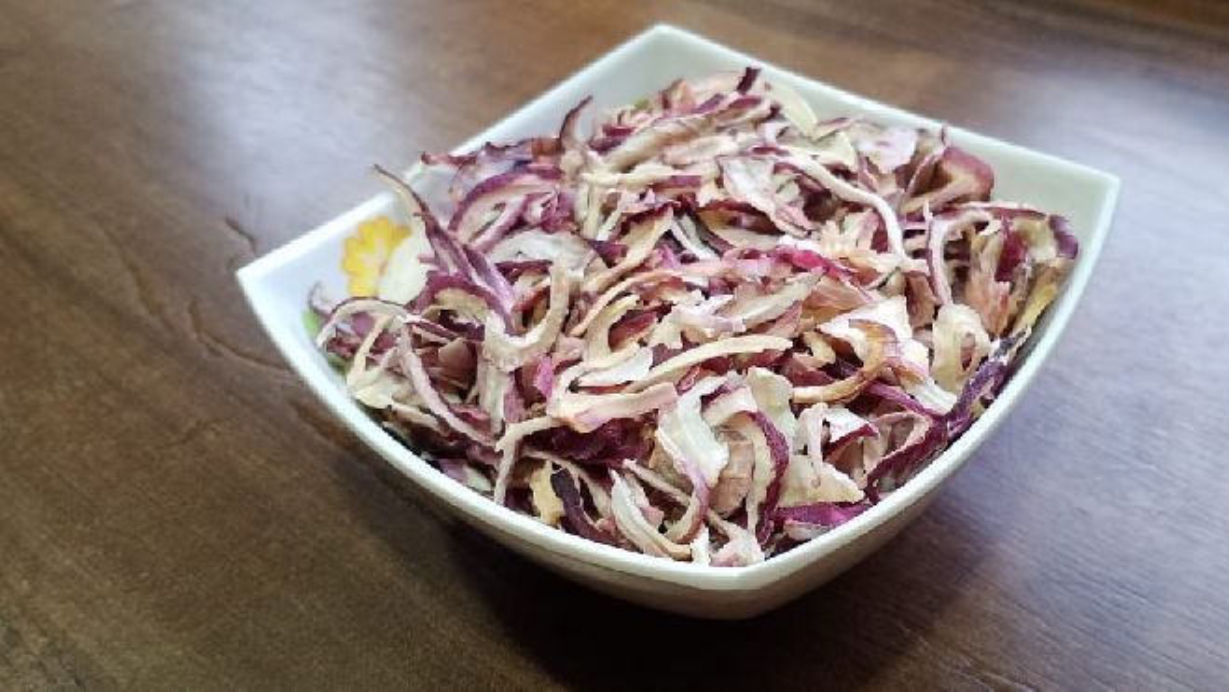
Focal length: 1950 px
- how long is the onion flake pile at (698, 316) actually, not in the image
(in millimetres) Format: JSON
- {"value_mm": 128}
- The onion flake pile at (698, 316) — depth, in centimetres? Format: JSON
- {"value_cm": 32.9}
